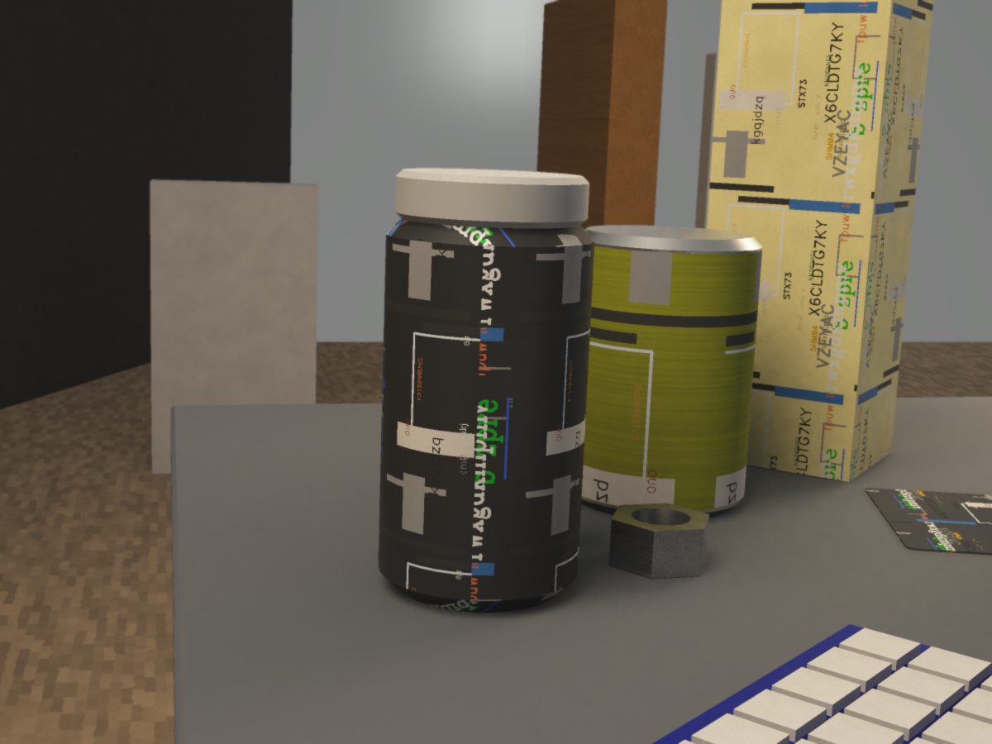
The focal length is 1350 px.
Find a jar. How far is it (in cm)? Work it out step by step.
Location: (484, 387)
Opposite edges: (471, 612), (494, 170)
Apparent span = √((494 − 471)² + (612 − 170)²) = 443 px
Actual span ≈ 13.5 cm
Depth = focal length × actual span / apparent span = 1350 × 13.5 / 443 = 41.1 cm
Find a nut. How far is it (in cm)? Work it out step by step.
Location: (658, 542)
Opposite edges: (610, 538), (706, 543)
Apparent span = √((706 − 610)² + (543 − 538)²) = 96 px
Actual span ≈ 3.3 cm
Depth = focal length × actual span / apparent span = 1350 × 3.3 / 96 = 46.4 cm
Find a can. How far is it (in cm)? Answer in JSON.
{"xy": [670, 367], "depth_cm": 51.3}
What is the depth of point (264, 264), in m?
2.977
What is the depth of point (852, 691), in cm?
33.1
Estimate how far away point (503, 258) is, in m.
0.395
